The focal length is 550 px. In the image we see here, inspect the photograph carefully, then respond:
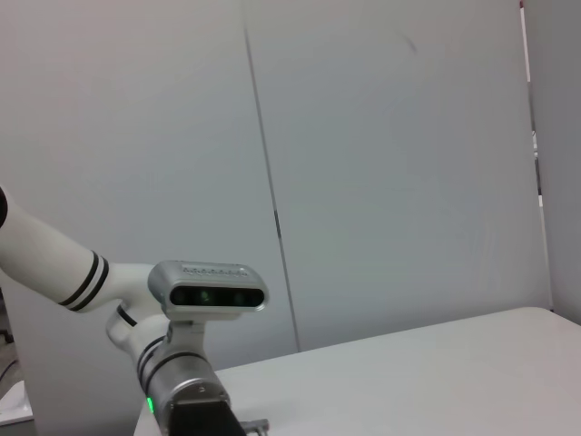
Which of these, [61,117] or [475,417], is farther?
[61,117]

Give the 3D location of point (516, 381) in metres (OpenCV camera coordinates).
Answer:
(0.263, 0.194, 0.664)

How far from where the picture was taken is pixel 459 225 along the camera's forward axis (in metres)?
0.89

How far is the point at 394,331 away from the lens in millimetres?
902

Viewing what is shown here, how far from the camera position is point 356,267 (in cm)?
88.6

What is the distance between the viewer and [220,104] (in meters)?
0.83

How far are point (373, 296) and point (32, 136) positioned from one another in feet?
1.87

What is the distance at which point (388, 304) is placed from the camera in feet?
2.94

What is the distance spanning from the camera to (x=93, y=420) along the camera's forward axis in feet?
2.80

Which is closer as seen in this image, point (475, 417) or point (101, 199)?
point (475, 417)

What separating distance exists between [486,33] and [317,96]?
27.6 centimetres

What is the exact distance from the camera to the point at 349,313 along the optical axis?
894 millimetres

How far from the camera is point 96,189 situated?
0.82 metres

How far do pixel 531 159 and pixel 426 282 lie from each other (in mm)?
257

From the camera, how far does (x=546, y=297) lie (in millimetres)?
907

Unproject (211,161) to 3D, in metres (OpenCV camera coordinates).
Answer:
(-0.130, -0.089, 0.843)

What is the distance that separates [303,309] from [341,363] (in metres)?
0.13

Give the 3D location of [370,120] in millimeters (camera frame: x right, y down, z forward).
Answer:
(115, -154, 856)

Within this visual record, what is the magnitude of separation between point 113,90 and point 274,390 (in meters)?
0.49

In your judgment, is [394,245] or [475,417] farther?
[394,245]

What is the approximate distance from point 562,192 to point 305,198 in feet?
1.25
